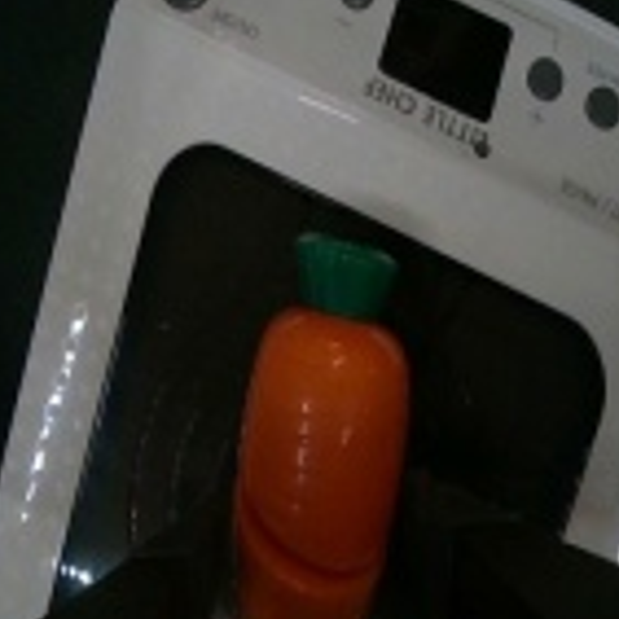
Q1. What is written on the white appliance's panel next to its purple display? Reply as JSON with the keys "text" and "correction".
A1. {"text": "LITTLE CHEF", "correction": "The display is black, not purple."}

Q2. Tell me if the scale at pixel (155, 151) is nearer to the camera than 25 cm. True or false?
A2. True

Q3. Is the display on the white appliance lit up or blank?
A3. Blank

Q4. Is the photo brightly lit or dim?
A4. Dim and slightly blurry

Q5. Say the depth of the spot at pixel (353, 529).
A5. 14.6 cm

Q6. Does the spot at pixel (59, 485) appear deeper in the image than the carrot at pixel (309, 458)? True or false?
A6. True

